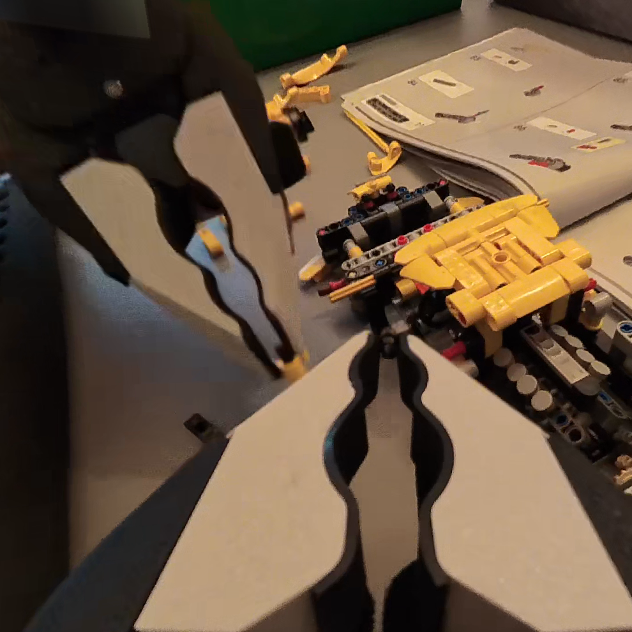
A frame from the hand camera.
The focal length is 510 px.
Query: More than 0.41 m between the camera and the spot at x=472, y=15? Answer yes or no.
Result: Yes.
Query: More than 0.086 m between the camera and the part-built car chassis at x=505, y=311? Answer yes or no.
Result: Yes.
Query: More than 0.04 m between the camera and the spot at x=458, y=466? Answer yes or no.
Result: Yes.
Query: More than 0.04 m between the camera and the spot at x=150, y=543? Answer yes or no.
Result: Yes.
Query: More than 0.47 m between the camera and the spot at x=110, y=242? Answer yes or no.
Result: No.
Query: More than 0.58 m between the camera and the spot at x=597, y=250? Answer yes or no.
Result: No.
